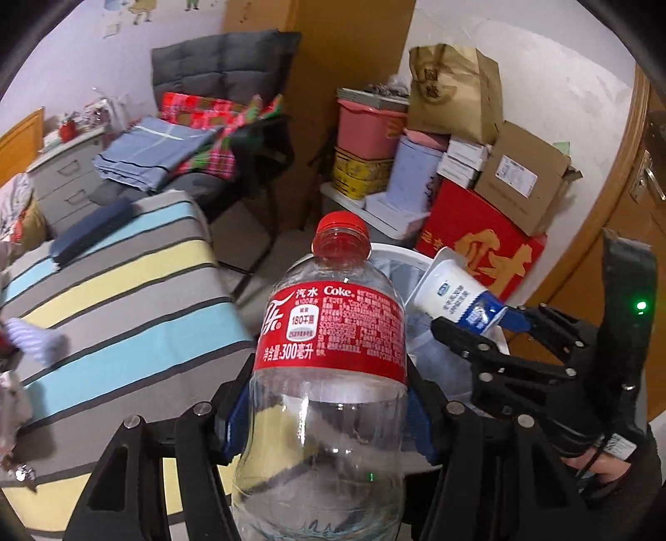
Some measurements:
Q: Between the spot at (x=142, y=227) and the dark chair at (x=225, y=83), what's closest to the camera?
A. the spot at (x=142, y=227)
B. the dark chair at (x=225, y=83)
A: A
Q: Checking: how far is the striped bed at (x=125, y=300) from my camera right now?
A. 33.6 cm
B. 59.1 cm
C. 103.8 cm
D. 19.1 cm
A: D
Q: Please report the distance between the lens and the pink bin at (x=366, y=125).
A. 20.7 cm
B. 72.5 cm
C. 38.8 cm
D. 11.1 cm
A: B
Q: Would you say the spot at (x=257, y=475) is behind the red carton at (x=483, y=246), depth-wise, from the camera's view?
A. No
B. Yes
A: A
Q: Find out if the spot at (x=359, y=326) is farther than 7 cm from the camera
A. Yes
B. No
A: A
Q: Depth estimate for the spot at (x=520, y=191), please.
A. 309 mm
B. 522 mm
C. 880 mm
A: B
